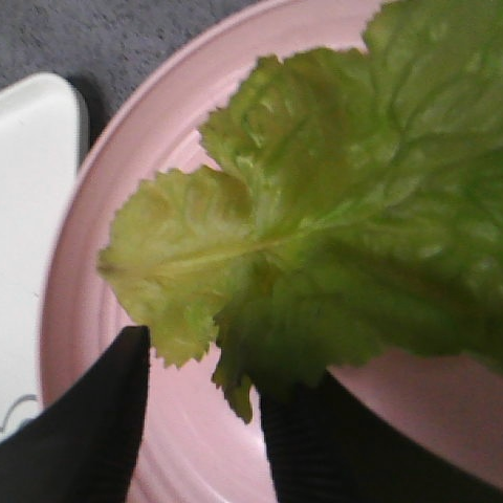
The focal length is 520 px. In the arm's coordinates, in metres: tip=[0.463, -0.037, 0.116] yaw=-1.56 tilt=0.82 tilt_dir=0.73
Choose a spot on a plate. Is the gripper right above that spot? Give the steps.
Plate: at (474, 418)
Where the gripper would land: (207, 364)
Offset right in the image ≈ 0.047 m
Offset up in the image ≈ -0.013 m
Image right, in the arm's axes = (cos(yaw), sin(yaw)) = (cos(-1.56), sin(-1.56)) = (0.011, -1.000)
Image up, in the arm's axes = (-sin(yaw), cos(yaw)) = (1.000, 0.011)
Move = offset right × image right + offset up × image up = 0.047 × (0.011, -1.000) + (-0.013) × (1.000, 0.011) = (-0.012, -0.047) m
New position = tip + move = (0.463, -0.037) + (-0.012, -0.047) = (0.451, -0.084) m
Distance to move = √((-0.012)² + (-0.047)²) = 0.049 m
Lined up (within 0.02 m)? 0.049 ≥ 0.02, so no
